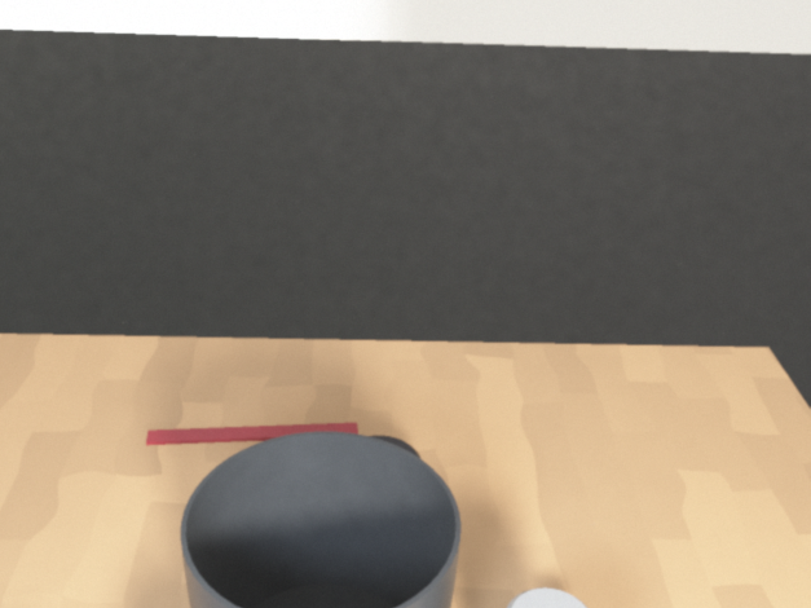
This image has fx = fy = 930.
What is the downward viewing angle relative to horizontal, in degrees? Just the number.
30

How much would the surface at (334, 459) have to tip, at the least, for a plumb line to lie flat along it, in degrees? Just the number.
1

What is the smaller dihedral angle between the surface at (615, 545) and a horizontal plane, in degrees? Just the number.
0

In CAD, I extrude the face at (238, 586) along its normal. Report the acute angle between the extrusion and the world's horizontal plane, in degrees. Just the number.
7

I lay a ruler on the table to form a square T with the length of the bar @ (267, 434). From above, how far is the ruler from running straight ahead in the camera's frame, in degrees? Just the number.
7

